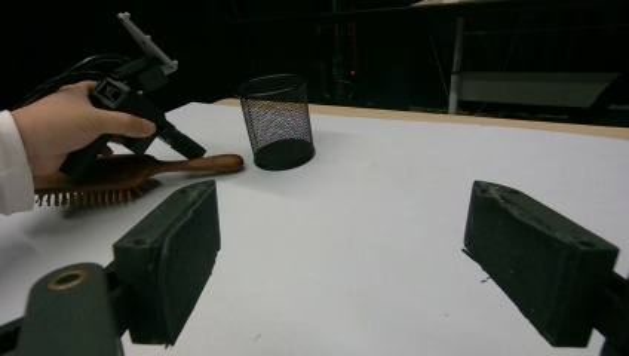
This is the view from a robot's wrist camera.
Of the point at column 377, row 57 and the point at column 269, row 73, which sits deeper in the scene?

The point at column 377, row 57, it's more distant.

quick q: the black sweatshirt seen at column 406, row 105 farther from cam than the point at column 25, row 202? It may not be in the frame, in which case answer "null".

null

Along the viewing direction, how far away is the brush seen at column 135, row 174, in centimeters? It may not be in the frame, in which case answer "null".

It's roughly 37.1 cm from the lens.

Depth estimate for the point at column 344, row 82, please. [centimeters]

Roughly 203.3 cm from the viewpoint.

